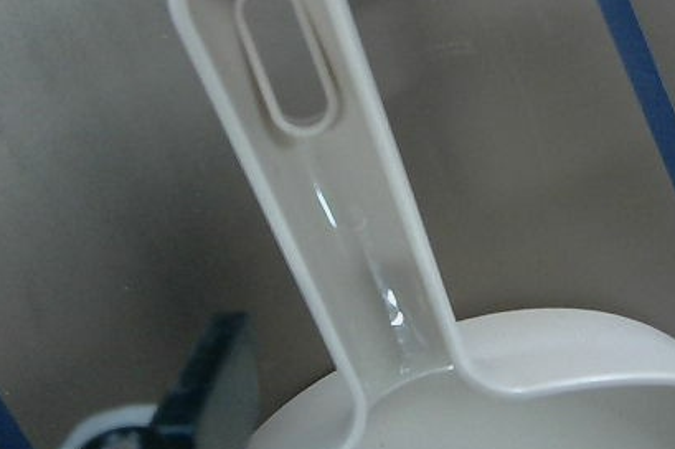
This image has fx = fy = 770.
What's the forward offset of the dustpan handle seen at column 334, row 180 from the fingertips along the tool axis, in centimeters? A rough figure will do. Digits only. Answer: 9
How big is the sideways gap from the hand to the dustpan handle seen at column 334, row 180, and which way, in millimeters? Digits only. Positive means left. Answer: +44
